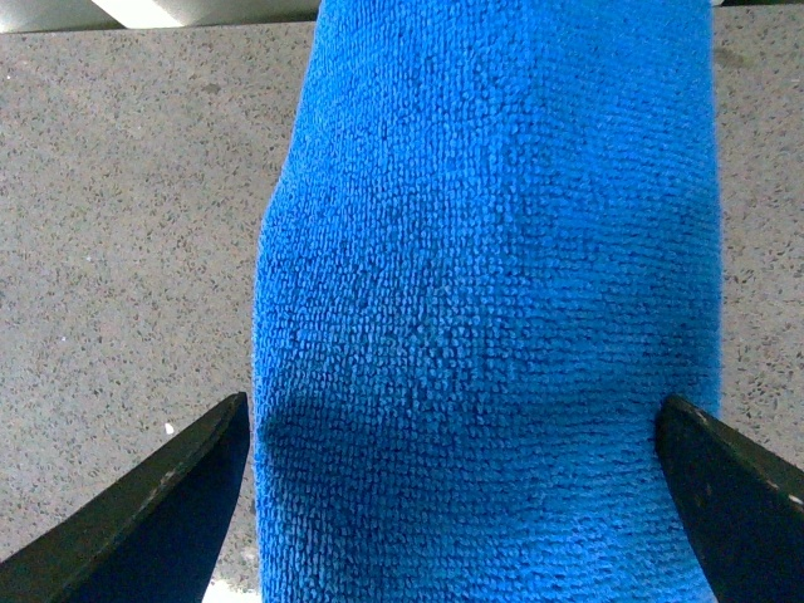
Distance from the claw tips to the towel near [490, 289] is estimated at 2.9 cm.
